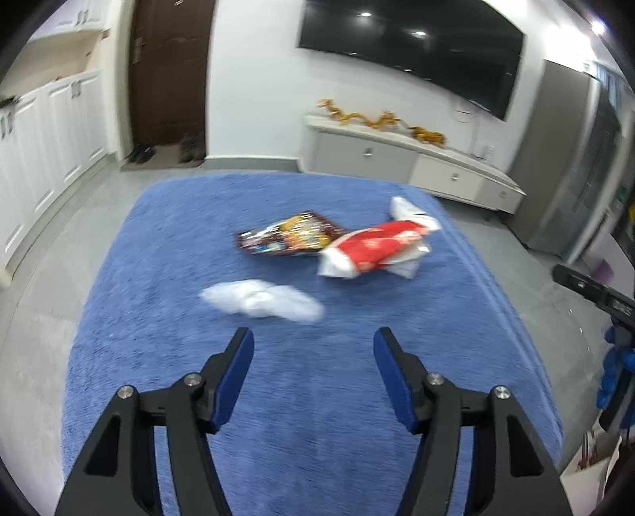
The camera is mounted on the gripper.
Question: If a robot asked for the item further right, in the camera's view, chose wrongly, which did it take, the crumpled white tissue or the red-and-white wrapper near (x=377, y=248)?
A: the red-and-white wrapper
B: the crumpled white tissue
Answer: B

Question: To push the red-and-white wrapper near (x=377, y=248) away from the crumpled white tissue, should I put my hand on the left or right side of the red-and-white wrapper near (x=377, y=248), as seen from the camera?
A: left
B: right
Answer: A

